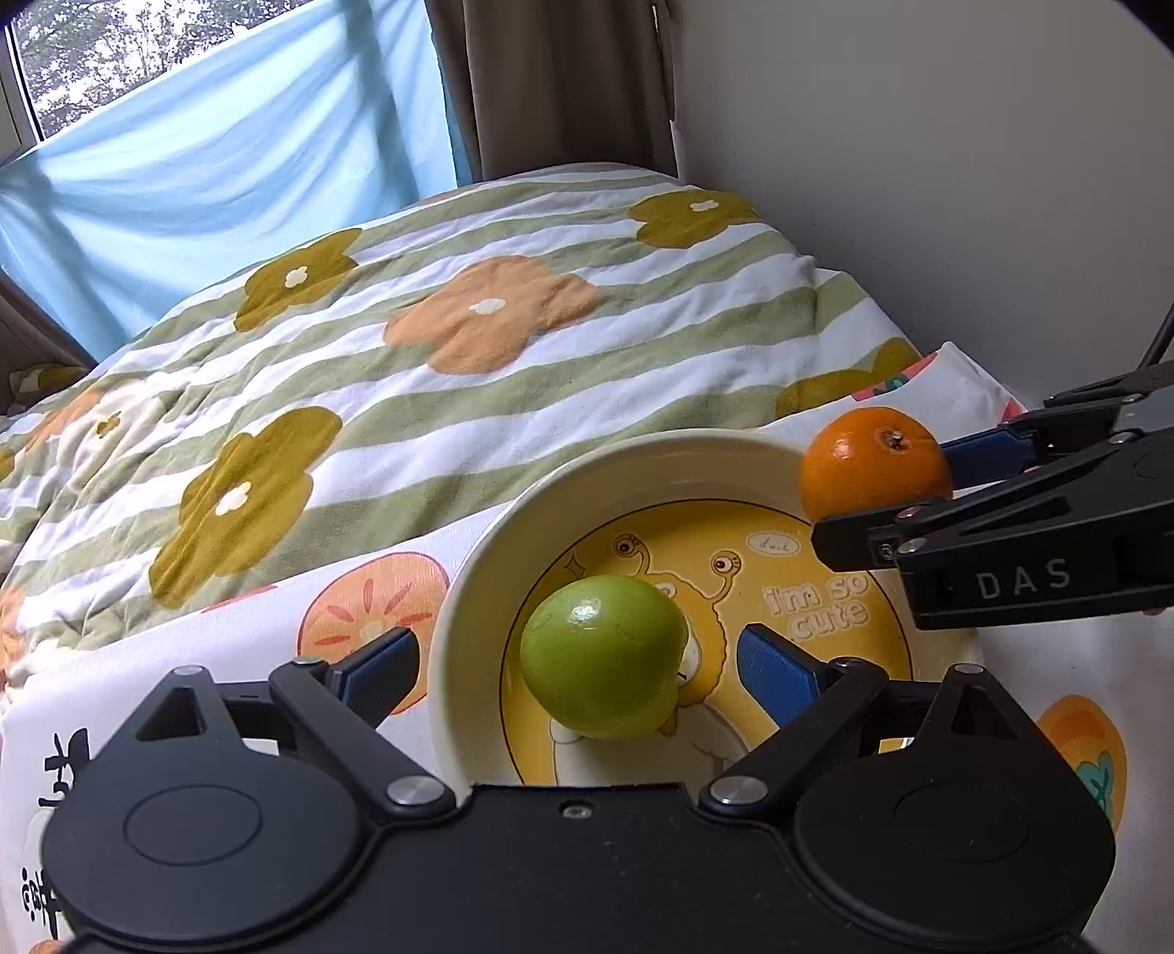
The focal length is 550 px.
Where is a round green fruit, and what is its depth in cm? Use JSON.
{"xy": [604, 655], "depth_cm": 15.2}
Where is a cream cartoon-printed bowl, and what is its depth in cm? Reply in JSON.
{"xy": [470, 588], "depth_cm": 20.2}
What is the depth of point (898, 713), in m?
0.08
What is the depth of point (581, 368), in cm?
61.4
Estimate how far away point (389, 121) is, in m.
1.06
